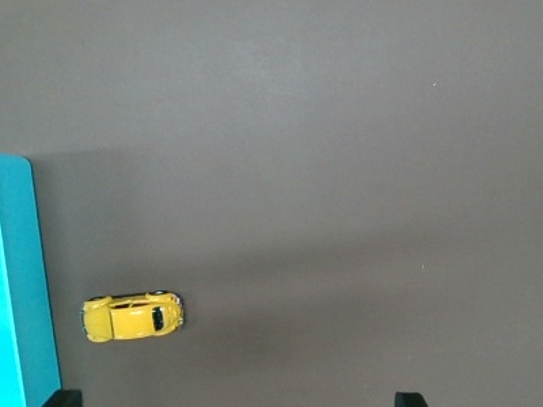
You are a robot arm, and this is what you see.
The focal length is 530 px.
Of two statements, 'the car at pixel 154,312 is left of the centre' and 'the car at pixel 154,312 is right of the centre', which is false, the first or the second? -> the second
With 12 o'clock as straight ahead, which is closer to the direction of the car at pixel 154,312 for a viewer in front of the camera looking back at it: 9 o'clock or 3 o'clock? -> 3 o'clock
